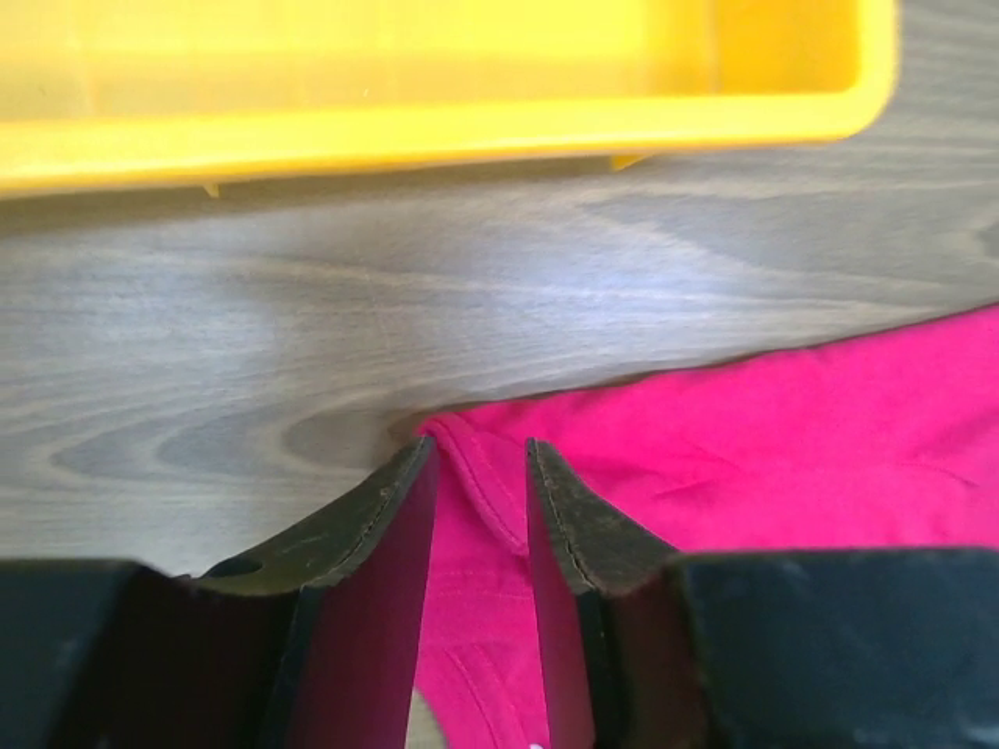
The lateral correction needed for the pink cloth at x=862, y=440 is to the right.
From the end effector fingertips to the yellow tray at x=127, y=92 it is 14.0 cm.
The approach-axis offset between the TCP and the pink cloth is 5.7 cm.
